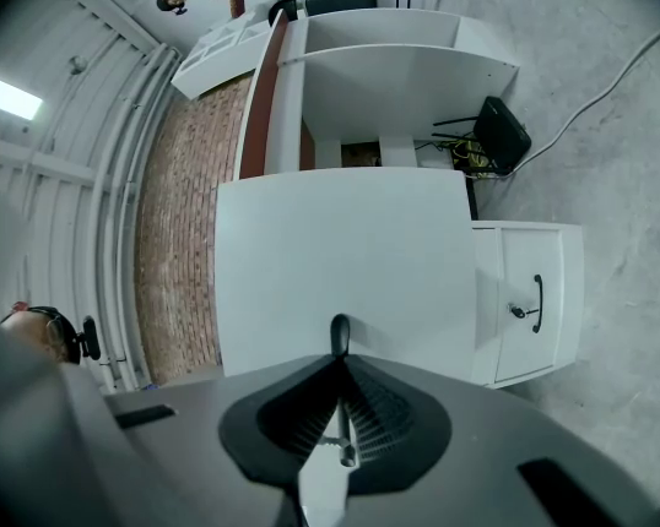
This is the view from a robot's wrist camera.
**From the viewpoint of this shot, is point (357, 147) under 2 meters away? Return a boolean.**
True

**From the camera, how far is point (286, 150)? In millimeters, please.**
356

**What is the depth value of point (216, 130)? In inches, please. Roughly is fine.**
42

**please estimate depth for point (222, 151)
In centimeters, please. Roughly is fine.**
105

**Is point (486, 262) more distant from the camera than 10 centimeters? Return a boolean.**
True

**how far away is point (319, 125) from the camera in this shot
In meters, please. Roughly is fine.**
0.66

